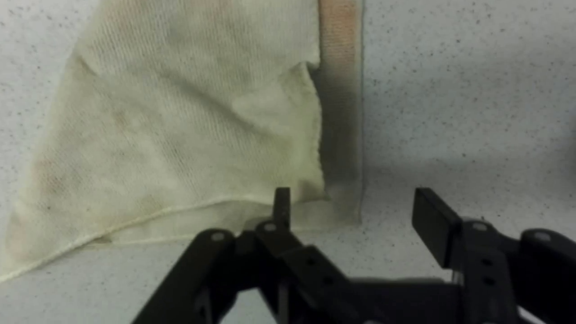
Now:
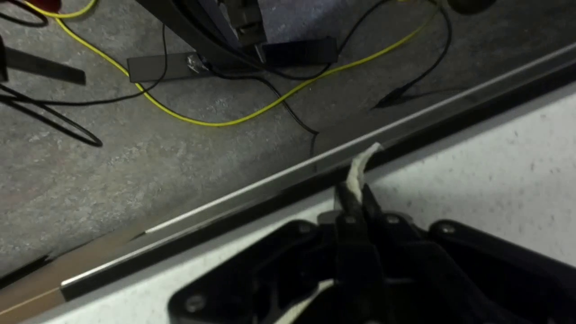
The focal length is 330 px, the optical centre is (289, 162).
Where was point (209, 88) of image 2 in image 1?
out of view
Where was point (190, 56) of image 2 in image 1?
out of view
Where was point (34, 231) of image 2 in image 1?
out of view
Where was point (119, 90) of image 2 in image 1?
out of view
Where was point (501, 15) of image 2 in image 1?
out of view
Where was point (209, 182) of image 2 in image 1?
out of view
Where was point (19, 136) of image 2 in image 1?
out of view
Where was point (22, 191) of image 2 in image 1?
out of view
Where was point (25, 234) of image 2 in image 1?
out of view
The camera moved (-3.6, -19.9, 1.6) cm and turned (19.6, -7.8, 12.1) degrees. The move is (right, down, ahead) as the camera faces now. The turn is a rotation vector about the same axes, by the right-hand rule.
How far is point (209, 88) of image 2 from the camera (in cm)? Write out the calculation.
Match in image 1: out of view, so can't triangulate
Depth by eye ~ 107.9 cm
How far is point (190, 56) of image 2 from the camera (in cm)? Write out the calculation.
Match in image 1: out of view, so can't triangulate
Depth by eye ~ 102.5 cm
